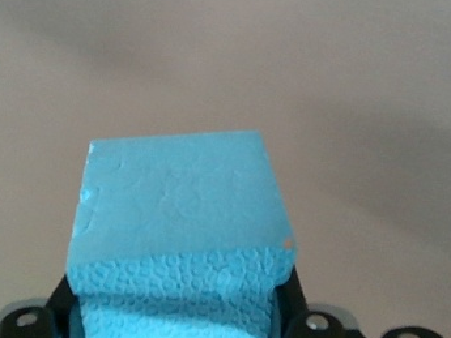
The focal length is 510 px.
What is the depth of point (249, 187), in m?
0.14
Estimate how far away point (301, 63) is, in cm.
34.3
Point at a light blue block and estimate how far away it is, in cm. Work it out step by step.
Pixel: (182, 251)
Endpoints: (68, 278), (292, 264)
Size in the image = sqrt((292 - 68)**2 + (278 - 264)**2) = 224 px
True size ~ 5.5 cm
Depth = focal length * true size / size in the image = 510 * 5.5 / 224 = 12.5 cm
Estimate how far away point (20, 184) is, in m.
0.43
